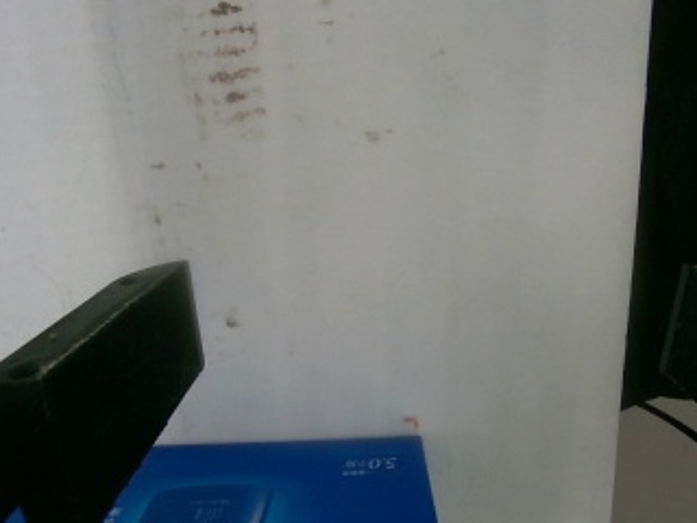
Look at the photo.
The point at x=549, y=53 sits 257 millimeters from the camera.
The point at x=216, y=288 sits 297 millimeters from the camera.
The point at x=7, y=171 sits 284 millimeters from the camera.
The point at x=136, y=131 sits 276 millimeters from the camera.
The point at x=558, y=428 sits 312 millimeters from the camera.
The point at x=584, y=314 sits 293 millimeters from the camera.
The distance from the camera to the point at x=340, y=495 is 263 millimeters.
Between the point at x=136, y=131 and the point at x=7, y=171, the distance is 78 millimeters.
